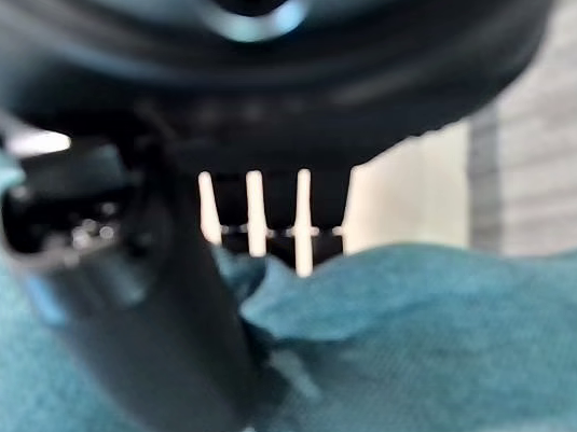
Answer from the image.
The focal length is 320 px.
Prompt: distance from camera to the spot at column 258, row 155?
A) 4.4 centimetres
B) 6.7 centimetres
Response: B) 6.7 centimetres

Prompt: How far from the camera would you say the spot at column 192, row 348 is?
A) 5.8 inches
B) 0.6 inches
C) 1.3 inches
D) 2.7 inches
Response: D) 2.7 inches

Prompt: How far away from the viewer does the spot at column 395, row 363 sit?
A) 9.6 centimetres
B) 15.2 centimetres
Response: A) 9.6 centimetres

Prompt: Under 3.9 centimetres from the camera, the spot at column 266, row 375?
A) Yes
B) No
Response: B) No

